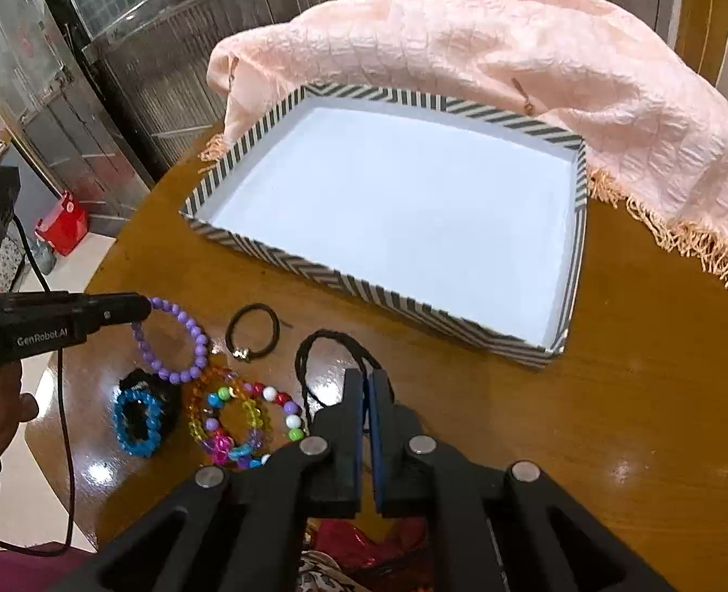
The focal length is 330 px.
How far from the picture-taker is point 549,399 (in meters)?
0.184

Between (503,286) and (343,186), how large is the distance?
0.168 m

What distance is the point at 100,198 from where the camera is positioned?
5.338 ft

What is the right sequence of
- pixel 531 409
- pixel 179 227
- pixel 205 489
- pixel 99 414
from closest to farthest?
1. pixel 205 489
2. pixel 531 409
3. pixel 99 414
4. pixel 179 227

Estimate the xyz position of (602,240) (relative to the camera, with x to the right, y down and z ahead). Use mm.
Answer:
(209, -48, 234)

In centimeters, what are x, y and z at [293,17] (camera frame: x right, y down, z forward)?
(-15.1, -60.4, 52.2)

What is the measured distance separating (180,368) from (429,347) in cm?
19.5

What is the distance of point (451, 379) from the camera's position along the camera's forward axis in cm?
20.3

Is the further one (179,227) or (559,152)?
(179,227)

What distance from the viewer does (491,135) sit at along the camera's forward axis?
0.296 metres

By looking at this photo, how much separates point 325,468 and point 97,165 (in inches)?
75.28

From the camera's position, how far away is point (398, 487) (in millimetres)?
69

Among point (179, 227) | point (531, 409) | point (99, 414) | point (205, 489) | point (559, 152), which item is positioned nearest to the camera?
point (205, 489)

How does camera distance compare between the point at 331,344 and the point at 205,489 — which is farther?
the point at 331,344

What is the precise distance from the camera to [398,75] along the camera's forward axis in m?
0.309

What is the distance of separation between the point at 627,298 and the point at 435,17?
35.8 cm

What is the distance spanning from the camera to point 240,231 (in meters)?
0.291

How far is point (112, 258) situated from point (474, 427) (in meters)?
0.423

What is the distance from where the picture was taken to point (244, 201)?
311 mm

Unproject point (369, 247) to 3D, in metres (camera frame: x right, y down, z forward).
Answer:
(0.004, -0.038, 0.258)

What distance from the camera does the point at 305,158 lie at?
1.070ft

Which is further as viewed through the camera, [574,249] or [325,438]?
[574,249]

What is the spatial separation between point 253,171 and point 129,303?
20.6 centimetres
